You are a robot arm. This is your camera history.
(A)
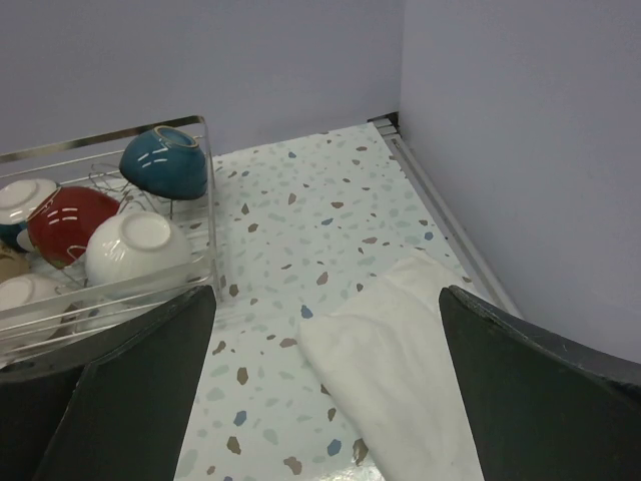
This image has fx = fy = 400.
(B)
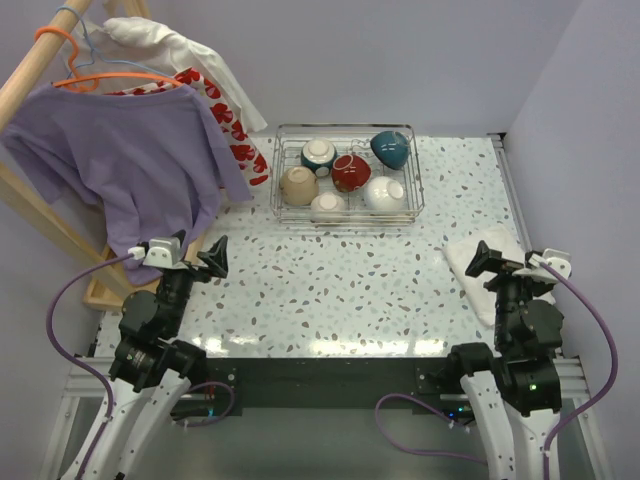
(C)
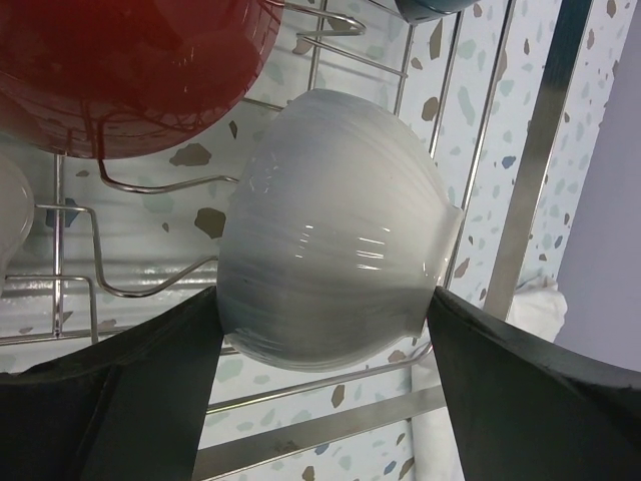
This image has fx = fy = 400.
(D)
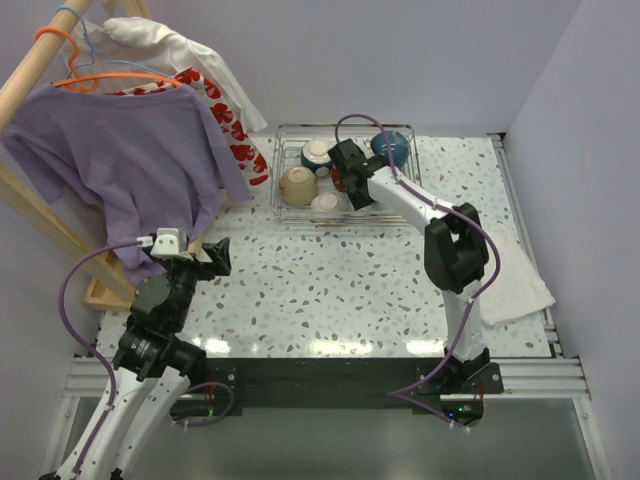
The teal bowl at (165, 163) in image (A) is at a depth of 52.0 cm.
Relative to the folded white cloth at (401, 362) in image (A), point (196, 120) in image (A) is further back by 19.8 cm.
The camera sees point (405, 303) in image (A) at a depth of 45.1 cm.
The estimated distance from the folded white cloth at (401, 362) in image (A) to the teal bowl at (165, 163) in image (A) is 38.7 cm.
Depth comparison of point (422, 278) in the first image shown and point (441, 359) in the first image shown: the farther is point (422, 278) in the first image shown.
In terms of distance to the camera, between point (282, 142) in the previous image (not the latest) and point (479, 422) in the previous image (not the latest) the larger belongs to point (282, 142) in the previous image (not the latest).
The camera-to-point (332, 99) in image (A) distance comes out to 73.0 cm.
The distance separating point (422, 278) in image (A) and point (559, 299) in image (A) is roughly 14.4 cm.
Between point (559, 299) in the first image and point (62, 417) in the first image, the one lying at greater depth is point (559, 299) in the first image.
